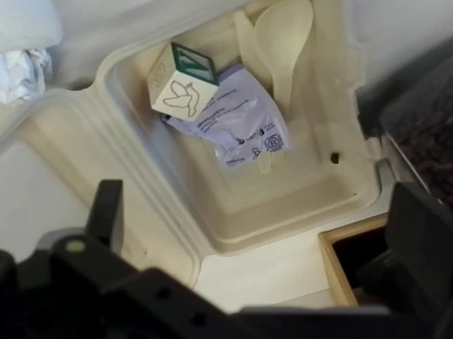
- width of the box at (183, 76): 4.0cm
- sensor-to-purple-printed packet at (240, 123) distance: 33.6cm
- the box at (183, 76) camera distance: 27.7cm
